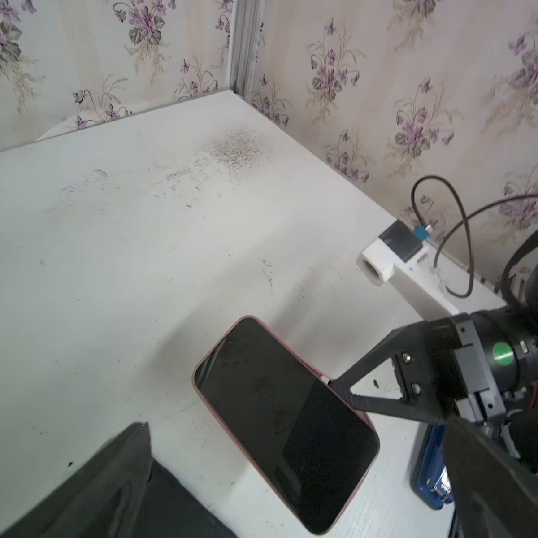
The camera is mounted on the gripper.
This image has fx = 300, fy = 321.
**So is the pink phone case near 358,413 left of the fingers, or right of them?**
Right

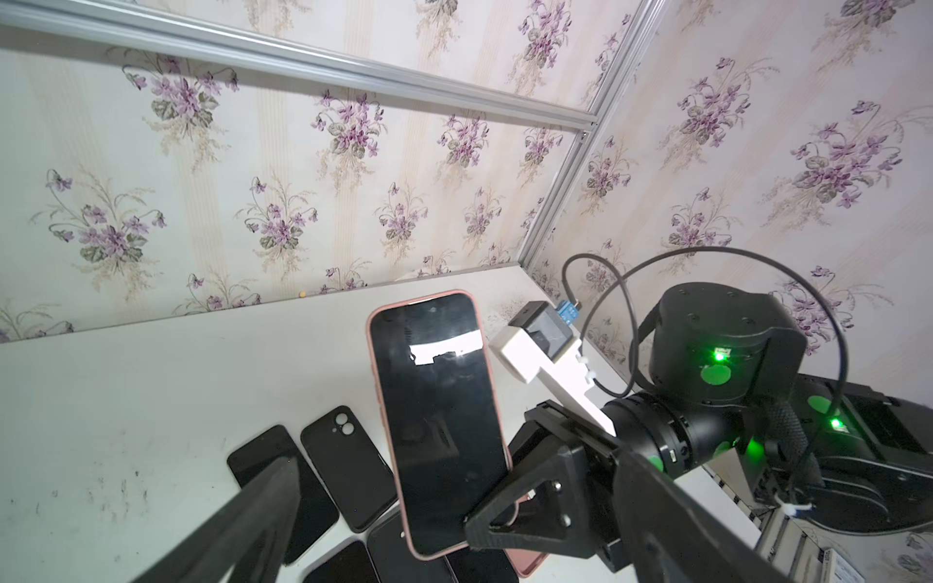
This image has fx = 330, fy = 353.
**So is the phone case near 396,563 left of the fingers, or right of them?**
Left

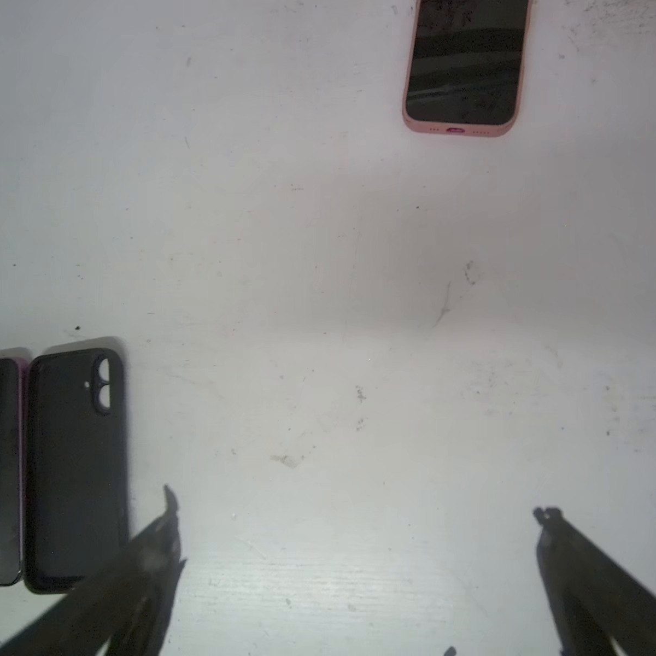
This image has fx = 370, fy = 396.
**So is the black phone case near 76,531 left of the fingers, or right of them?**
Left

